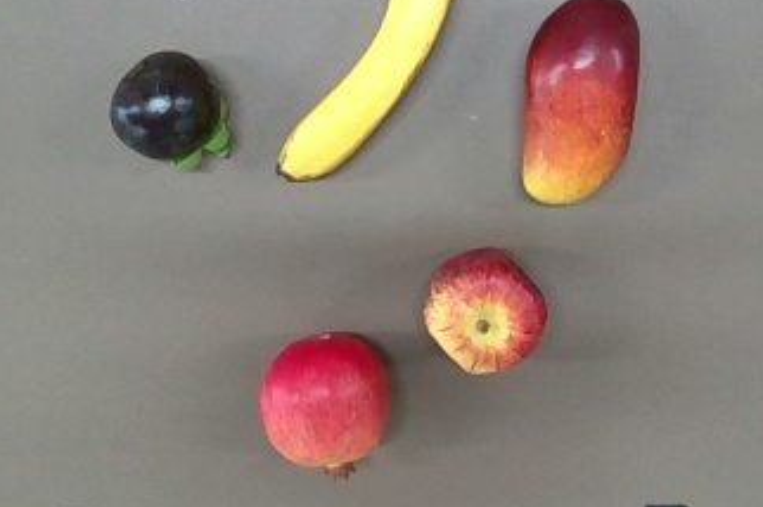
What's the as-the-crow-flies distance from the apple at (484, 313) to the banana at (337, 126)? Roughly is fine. 0.13 m or so.
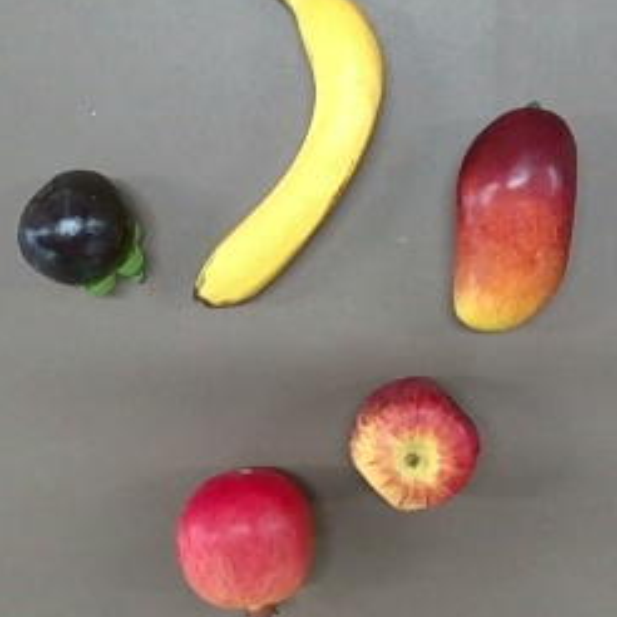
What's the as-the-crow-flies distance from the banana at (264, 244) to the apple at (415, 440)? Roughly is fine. 0.13 m or so.
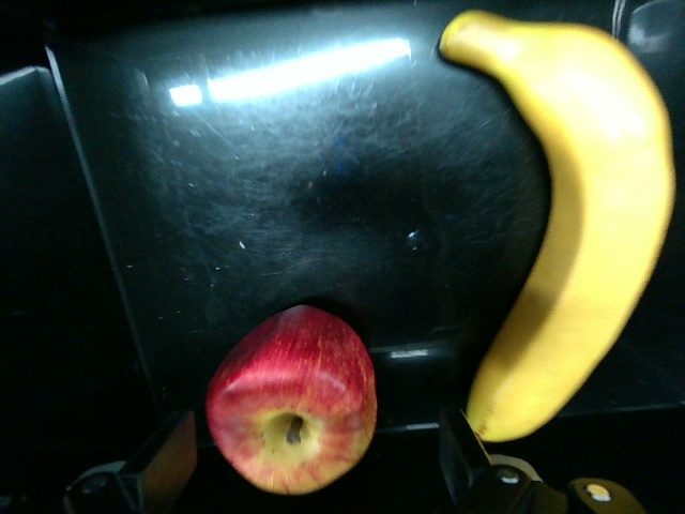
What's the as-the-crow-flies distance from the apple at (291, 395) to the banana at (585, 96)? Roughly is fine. 0.15 m or so.
